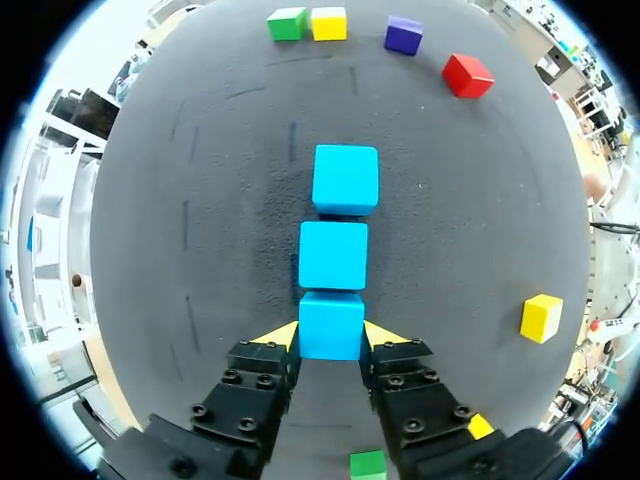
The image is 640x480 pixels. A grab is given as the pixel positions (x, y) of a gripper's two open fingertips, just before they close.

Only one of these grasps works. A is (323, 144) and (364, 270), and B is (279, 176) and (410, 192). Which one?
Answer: B

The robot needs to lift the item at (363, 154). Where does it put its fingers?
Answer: [[298, 188], [391, 191]]

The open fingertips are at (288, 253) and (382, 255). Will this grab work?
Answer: Yes

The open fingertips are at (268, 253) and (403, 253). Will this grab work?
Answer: Yes

